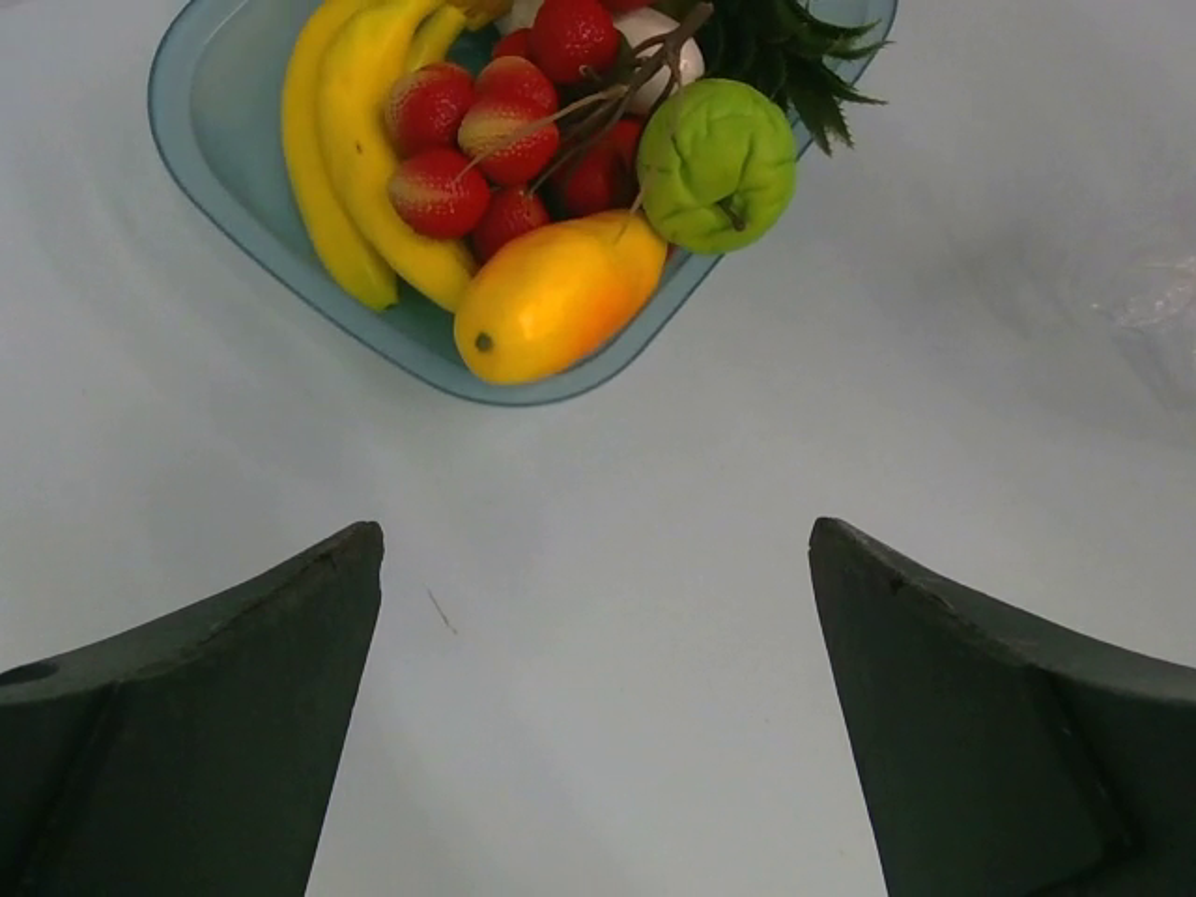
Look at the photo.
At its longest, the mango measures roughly 4 inches.
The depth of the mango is 12 inches.
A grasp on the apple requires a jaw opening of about 3 inches.
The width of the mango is 2 inches.
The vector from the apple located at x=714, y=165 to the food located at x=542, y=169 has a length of 3 inches.
